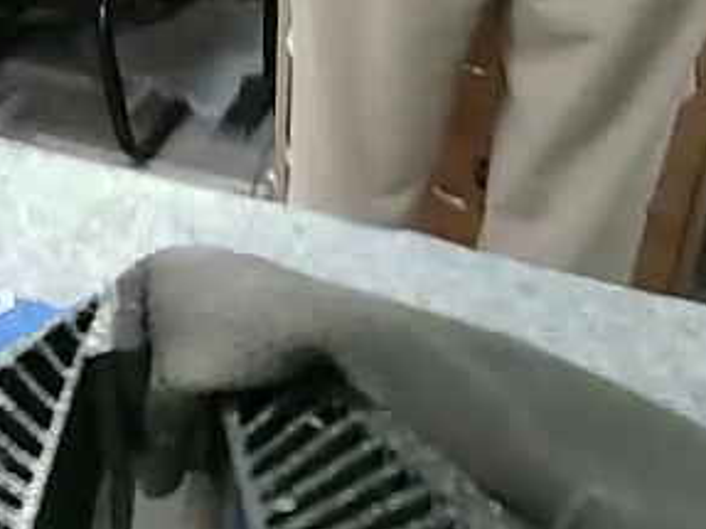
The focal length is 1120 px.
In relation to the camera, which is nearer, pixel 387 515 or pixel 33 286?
pixel 387 515

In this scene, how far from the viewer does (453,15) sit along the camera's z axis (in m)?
0.84

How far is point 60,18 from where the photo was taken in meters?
2.48

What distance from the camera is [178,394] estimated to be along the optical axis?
0.381 ft

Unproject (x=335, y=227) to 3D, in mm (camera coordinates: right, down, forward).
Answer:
(-10, -23, 702)

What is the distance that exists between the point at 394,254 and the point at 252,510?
1.927 feet

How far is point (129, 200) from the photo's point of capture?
2.389ft

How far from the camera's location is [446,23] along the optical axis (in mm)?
849

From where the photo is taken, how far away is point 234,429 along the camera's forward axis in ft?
0.35

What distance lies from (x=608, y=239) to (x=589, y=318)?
12.90 inches

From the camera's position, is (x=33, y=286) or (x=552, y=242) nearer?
(x=33, y=286)

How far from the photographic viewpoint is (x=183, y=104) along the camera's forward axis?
2.17 meters

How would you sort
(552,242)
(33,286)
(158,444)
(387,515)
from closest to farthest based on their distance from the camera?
1. (387,515)
2. (158,444)
3. (33,286)
4. (552,242)

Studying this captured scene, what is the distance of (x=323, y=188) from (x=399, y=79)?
5.64 inches

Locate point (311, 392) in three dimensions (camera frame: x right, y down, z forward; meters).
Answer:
(-0.004, 0.012, 0.111)

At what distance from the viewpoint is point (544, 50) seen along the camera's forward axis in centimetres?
84.3

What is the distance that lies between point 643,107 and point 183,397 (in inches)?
31.33

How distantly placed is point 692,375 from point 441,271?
143 mm

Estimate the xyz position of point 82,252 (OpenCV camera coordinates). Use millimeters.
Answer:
(-167, -6, 684)

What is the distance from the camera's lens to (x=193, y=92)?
2209mm

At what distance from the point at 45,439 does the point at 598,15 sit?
0.76m

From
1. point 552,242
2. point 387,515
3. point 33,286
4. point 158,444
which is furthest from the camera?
point 552,242
